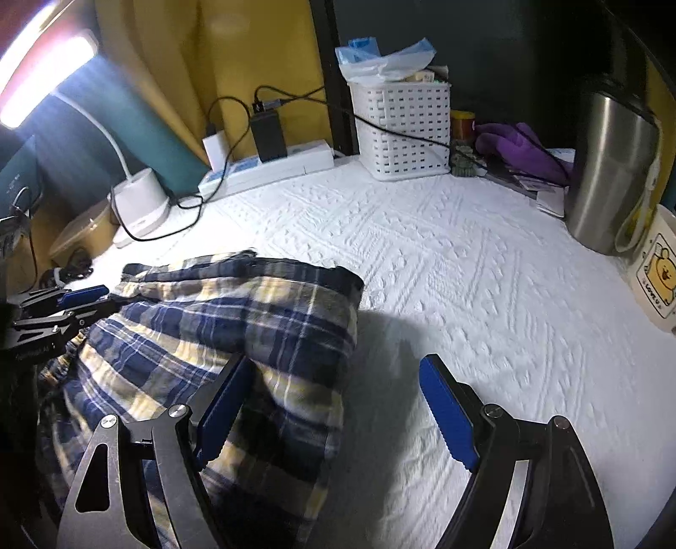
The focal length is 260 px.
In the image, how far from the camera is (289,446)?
3.46 inches

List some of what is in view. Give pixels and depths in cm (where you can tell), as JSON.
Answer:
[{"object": "pants", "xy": [220, 313], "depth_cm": 11.8}, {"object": "bear mug", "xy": [655, 270]}, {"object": "steel tumbler", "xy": [613, 173]}]

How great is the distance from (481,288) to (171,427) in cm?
18.4

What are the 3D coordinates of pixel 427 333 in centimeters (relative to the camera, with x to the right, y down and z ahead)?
(5.4, 2.7, 14.6)

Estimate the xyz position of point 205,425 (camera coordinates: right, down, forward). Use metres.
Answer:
(-0.040, 0.042, 0.064)

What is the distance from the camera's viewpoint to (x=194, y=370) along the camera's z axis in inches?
4.24

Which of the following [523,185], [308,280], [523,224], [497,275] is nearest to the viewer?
[308,280]

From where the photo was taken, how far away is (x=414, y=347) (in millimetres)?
141

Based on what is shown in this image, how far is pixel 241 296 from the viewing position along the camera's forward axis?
122mm

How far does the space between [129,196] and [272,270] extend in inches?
13.31

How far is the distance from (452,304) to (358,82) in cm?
23.0

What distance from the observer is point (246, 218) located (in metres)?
0.264

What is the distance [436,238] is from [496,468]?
181mm

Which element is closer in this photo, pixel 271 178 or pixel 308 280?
pixel 308 280

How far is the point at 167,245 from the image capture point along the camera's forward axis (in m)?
0.259

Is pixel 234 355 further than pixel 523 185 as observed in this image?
No

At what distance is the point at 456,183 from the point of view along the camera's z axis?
252mm

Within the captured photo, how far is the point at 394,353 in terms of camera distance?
14.1 cm
